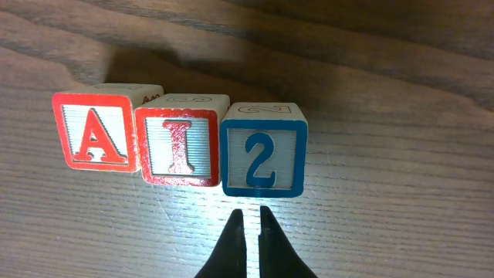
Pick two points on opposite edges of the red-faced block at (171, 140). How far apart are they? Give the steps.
Actual size ~ 2.9 cm
Edge pixels: (138, 140), (218, 140)
Size in the image = 218 - 138 = 80 px
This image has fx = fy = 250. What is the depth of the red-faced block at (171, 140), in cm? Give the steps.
Distance = focal length * actual size / size in the image = 250 * 2.9 / 80 = 9.1 cm
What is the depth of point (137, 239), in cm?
14.3
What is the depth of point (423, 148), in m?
0.11
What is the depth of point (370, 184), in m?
0.12
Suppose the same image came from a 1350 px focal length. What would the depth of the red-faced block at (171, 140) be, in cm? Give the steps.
Distance = focal length * actual size / size in the image = 1350 * 2.9 / 80 = 48.9 cm
